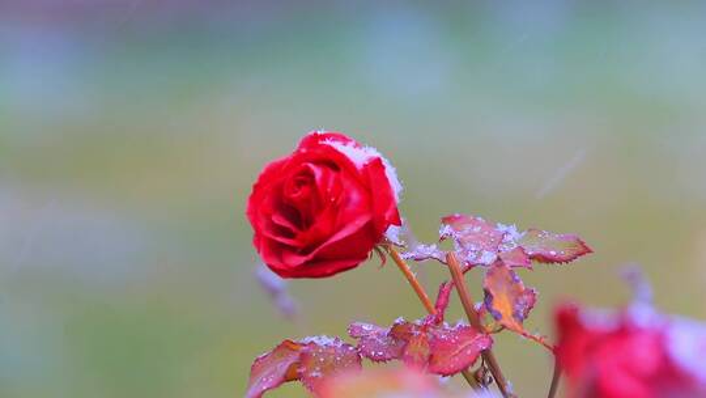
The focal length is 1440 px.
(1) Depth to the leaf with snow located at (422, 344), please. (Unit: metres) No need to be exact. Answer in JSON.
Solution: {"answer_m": 0.60}
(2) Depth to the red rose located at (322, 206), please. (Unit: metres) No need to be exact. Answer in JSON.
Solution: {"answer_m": 0.60}
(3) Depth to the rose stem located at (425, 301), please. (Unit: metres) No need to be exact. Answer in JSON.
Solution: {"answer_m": 0.63}
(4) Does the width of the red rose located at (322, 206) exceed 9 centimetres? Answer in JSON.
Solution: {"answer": false}
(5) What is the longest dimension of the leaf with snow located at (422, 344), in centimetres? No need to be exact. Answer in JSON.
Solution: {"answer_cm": 6}
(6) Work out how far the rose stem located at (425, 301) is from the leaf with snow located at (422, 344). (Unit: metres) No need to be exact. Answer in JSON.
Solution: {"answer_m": 0.04}
